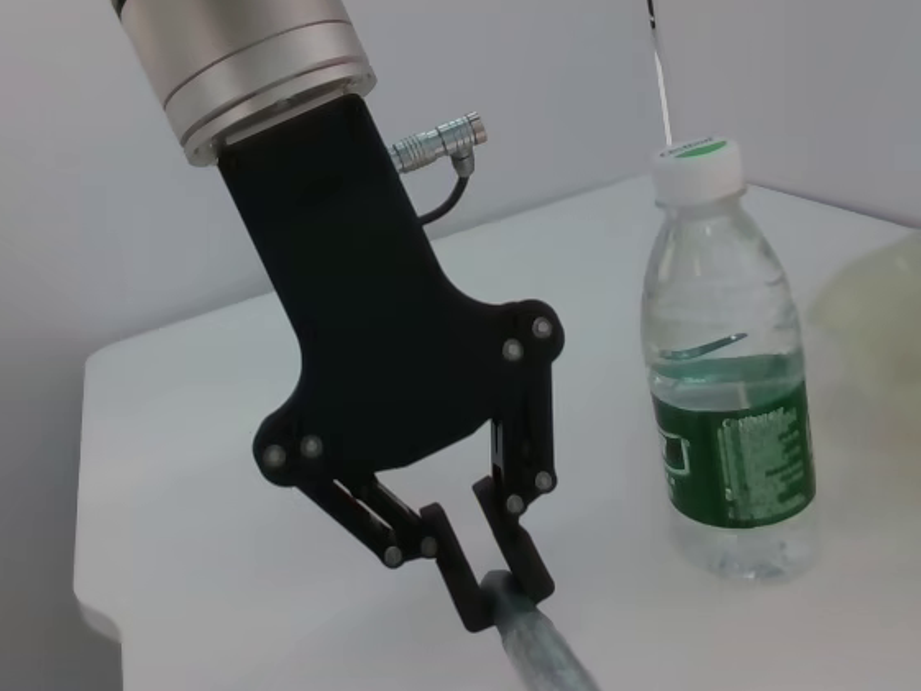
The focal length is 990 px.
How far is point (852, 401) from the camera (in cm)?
51.9
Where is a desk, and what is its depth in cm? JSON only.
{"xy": [233, 468], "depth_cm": 61.0}
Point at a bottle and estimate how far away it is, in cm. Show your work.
Position in the image: (723, 402)
Opposite edges: (696, 141), (751, 578)
Span in the image = sqrt((751 - 696)^2 + (578 - 141)^2) = 440 px
Physical span ≈ 18.0 cm
Distance = focal length * physical span / span in the image = 990 * 18.0 / 440 = 40.5 cm
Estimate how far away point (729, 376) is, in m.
0.377
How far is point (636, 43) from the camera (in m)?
0.949
